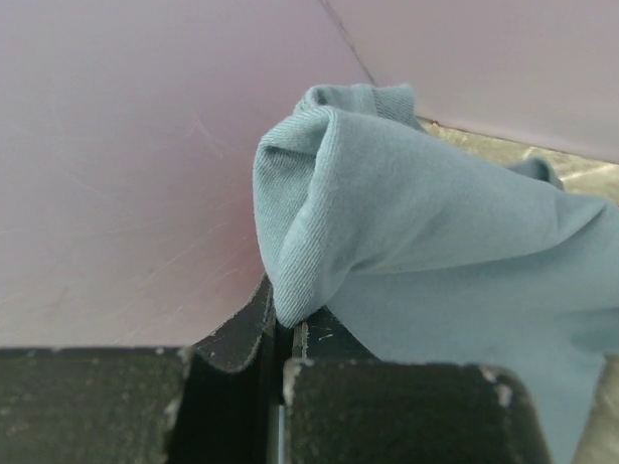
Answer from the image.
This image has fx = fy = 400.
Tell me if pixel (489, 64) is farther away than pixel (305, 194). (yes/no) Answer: Yes.
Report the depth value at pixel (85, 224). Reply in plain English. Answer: I'd say 26.6 cm.
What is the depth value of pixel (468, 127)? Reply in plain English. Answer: Roughly 41.3 cm from the viewpoint.
